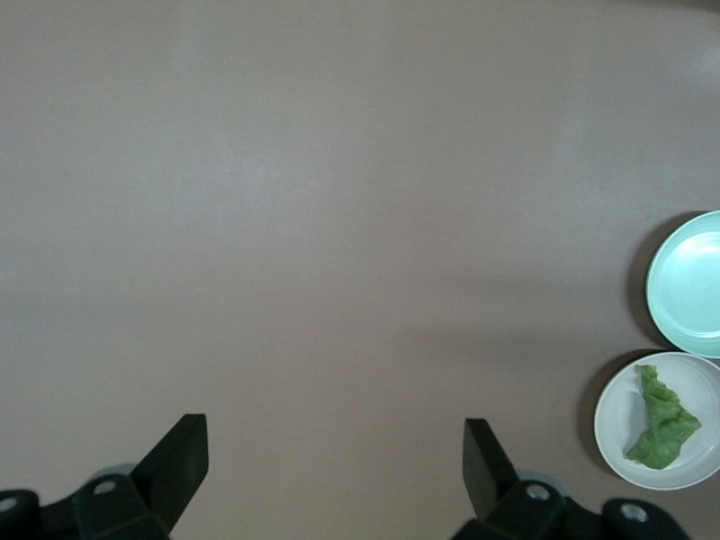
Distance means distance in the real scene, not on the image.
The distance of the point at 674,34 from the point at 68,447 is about 101 cm.
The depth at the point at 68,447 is 64 cm.
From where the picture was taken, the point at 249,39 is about 57 cm away.
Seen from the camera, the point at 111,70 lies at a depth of 58 cm.
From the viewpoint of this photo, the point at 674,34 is 56 cm away.
